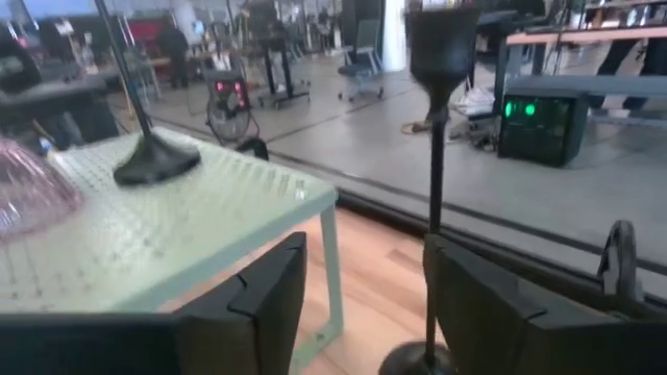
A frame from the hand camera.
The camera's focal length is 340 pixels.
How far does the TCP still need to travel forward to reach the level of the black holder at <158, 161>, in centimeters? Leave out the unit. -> 15.8
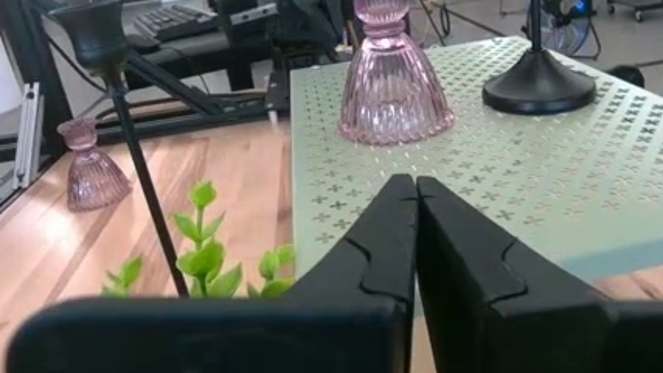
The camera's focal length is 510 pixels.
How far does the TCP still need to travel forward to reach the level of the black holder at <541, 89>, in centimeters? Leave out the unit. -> 18.6
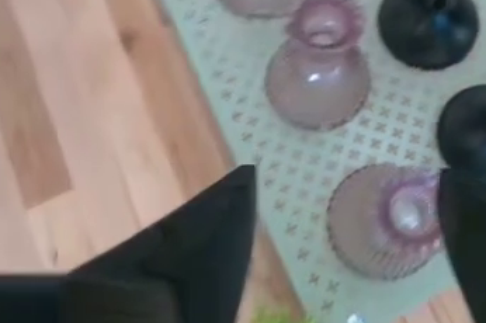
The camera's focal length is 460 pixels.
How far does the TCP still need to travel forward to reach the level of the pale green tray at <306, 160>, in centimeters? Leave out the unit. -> 16.4
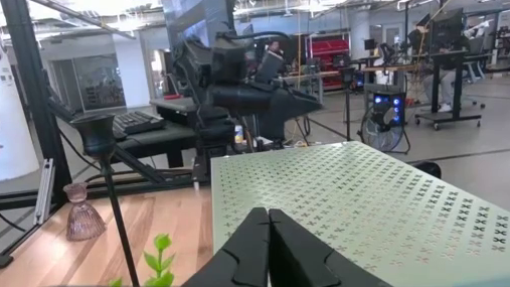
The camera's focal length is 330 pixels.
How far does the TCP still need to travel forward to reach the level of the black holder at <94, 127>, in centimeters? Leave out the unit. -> 13.8
